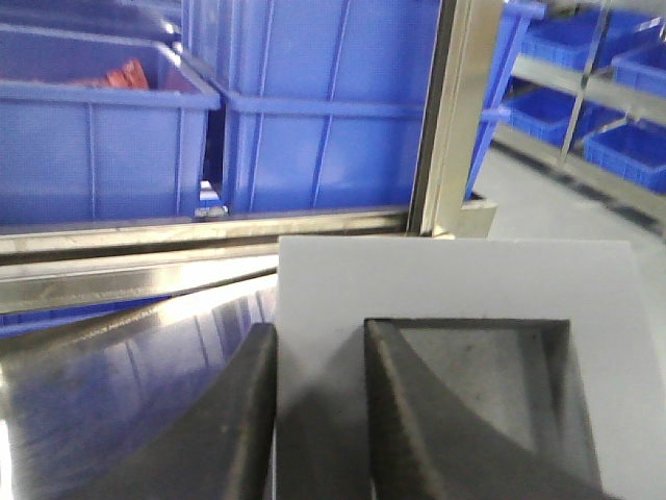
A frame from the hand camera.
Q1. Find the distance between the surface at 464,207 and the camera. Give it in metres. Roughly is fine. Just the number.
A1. 0.86

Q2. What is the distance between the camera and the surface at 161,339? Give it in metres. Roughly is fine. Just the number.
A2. 0.55

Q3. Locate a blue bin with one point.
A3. 323,125

